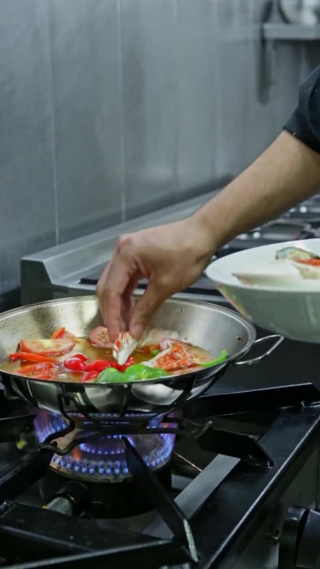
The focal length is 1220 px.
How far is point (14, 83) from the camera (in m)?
2.066
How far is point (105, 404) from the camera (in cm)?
140.7
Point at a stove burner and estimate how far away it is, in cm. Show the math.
Location: (104, 450)
Edge pixels: (39, 441), (170, 454)
Apparent size = √((170 - 39)² + (454 - 441)²) = 132 px
Physical size ≈ 16.1 cm
Depth = focal length × physical size / apparent size = 1220 × 16.1 / 132 = 148.8 cm
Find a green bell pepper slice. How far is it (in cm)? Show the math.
Location: (143, 372)
Edge pixels: (123, 371), (167, 373)
Apparent size = √((167 - 123)² + (373 - 371)²) = 44 px
Physical size ≈ 5.2 cm
Depth = focal length × physical size / apparent size = 1220 × 5.2 / 44 = 144.2 cm
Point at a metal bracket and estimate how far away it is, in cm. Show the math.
Location: (159, 498)
Edge pixels: (121, 438), (197, 561)
Apparent size = √((197 - 121)² + (561 - 438)²) = 145 px
Physical size ≈ 15.9 cm
Depth = focal length × physical size / apparent size = 1220 × 15.9 / 145 = 133.8 cm
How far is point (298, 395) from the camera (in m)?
1.628
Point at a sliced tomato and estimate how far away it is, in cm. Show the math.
Location: (47, 346)
Edge pixels: (20, 346), (73, 346)
Apparent size = 73 - 20 = 53 px
Physical size ≈ 7.1 cm
Depth = focal length × physical size / apparent size = 1220 × 7.1 / 53 = 163.4 cm
